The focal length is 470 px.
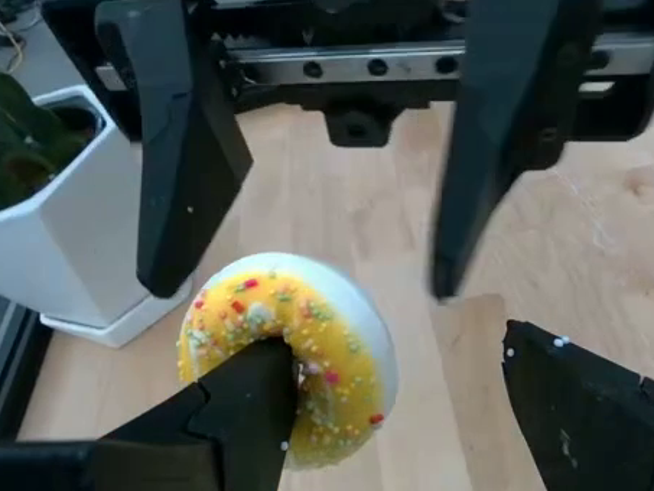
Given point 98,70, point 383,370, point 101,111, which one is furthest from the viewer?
point 101,111

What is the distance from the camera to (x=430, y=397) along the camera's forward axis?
0.27 meters

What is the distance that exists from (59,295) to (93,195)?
0.08 metres

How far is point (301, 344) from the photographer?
0.10 m

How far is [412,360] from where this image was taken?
291 mm

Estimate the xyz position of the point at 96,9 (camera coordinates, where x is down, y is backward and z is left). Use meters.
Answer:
(-0.069, -0.142, 0.068)

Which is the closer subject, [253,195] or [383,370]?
[383,370]

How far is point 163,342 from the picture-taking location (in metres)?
0.35

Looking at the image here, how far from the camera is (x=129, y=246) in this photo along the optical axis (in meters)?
0.32

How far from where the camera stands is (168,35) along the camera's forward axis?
13.0cm

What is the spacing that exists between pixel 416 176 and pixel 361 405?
309 millimetres

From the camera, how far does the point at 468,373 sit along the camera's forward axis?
27.5cm

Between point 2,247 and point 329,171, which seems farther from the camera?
point 329,171

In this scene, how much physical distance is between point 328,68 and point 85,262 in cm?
22.4

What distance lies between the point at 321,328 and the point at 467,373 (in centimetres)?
20.8

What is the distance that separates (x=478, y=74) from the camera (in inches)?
4.27

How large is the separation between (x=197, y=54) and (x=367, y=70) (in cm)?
5.0

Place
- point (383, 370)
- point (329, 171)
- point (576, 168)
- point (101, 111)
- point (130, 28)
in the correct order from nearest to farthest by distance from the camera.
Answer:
point (383, 370)
point (130, 28)
point (101, 111)
point (576, 168)
point (329, 171)

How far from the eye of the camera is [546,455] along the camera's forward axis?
0.08m

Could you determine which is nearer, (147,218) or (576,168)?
(147,218)

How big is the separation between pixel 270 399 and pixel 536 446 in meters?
0.05

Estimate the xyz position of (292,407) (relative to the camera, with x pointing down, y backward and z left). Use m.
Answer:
(0.033, -0.096, 0.007)

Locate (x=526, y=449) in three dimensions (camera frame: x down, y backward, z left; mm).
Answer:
(109, -242, -107)
